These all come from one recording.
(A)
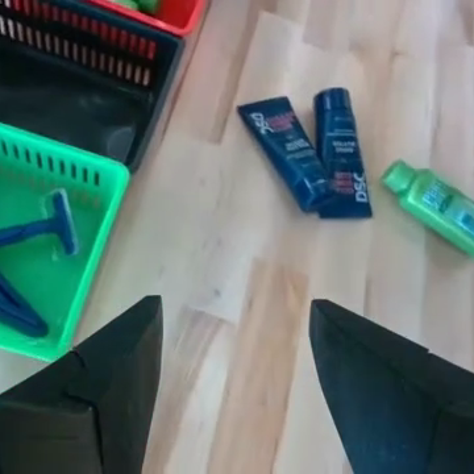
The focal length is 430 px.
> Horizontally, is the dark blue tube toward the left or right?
Right.
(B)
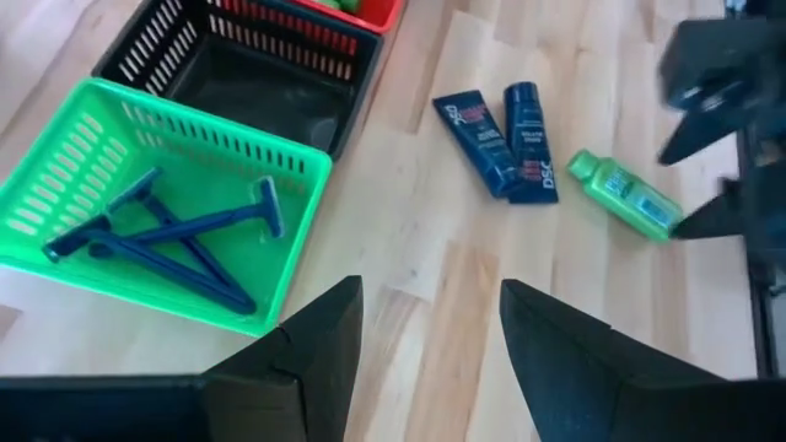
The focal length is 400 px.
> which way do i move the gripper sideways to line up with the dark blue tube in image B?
Right.
